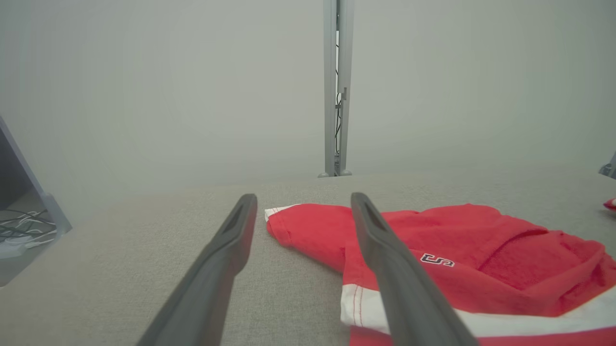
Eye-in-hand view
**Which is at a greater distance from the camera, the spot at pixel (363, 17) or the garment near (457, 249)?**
the spot at pixel (363, 17)

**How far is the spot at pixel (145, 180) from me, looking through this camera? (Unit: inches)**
30.3 inches

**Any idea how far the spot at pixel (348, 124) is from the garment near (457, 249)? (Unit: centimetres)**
55.8 centimetres

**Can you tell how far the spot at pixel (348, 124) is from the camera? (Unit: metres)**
0.730 metres

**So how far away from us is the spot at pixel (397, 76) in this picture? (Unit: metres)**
0.667 metres

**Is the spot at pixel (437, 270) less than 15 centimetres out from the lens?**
no

